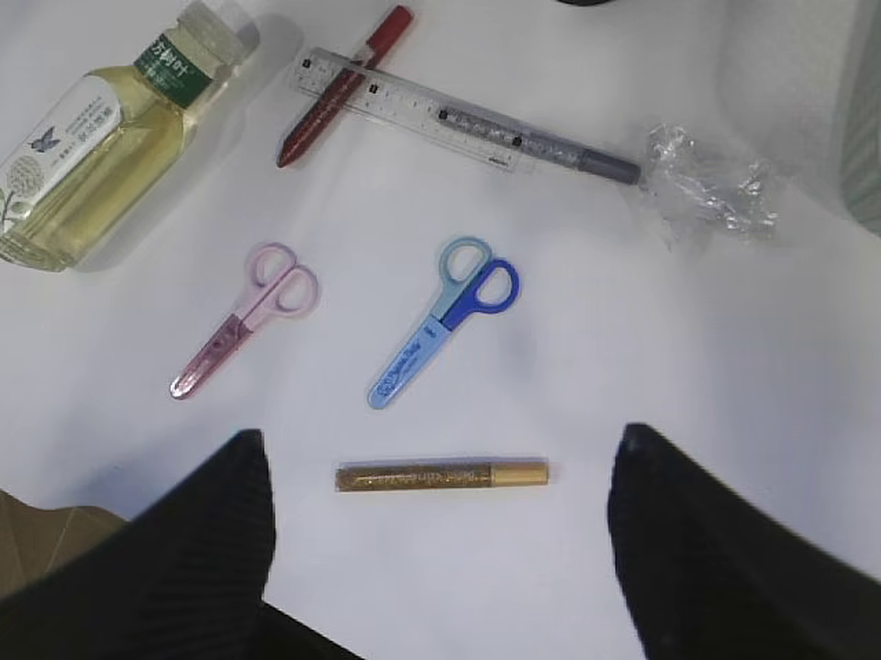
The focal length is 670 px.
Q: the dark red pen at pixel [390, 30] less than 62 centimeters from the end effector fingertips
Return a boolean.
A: true
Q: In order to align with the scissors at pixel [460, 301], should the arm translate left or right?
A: My answer: right.
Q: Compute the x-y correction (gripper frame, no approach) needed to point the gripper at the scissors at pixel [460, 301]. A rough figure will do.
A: Move 2 centimeters right and 10 centimeters down.
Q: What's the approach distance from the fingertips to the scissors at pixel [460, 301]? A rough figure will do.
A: That'd be 28 centimeters.
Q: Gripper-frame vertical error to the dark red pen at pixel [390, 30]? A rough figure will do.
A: Move the gripper 5 centimeters up.
